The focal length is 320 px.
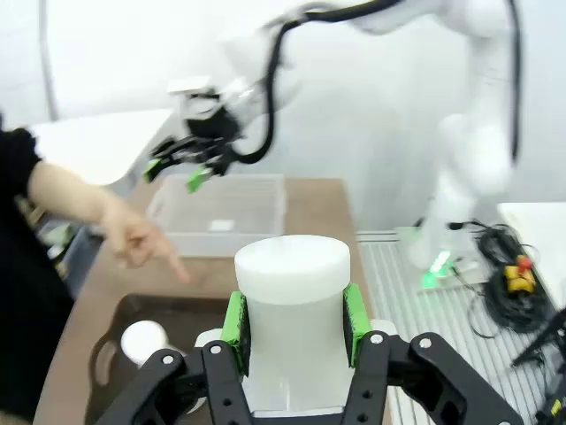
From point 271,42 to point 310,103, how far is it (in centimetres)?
81.2

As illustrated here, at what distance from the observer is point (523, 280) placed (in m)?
0.733

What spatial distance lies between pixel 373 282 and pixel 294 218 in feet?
0.957

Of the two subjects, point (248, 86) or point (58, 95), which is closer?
point (248, 86)

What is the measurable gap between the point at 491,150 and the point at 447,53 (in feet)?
2.633

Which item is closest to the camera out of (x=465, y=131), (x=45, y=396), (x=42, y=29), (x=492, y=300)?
(x=45, y=396)

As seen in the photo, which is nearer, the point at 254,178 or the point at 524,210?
the point at 254,178

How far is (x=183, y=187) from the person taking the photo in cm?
77.2

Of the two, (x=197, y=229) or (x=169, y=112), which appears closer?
(x=197, y=229)

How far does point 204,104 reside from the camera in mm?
503

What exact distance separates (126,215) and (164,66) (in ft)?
2.973

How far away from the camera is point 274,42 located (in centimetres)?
49.8

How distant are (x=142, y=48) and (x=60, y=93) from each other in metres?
0.499

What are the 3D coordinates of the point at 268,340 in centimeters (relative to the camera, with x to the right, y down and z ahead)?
(-0.6, 5.0, 12.5)

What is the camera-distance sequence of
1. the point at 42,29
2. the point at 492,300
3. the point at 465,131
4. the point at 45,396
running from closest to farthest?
1. the point at 45,396
2. the point at 465,131
3. the point at 492,300
4. the point at 42,29

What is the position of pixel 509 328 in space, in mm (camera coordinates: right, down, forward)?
(626, 305, 689)

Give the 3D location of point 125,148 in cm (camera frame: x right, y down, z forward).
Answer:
(-53.9, -23.5, 99.1)

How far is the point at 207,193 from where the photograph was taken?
31.05 inches

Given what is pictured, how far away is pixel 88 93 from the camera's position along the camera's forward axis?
1.183 meters

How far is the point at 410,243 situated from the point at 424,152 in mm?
703

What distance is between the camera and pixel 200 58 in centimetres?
112.2

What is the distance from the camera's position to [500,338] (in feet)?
2.191

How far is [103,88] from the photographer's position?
117.7 centimetres
